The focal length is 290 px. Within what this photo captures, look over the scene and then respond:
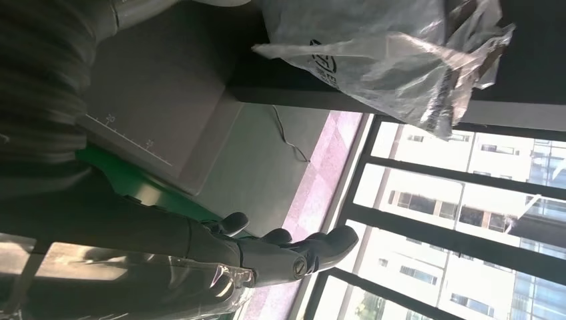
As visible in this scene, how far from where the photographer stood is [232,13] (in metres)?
0.327
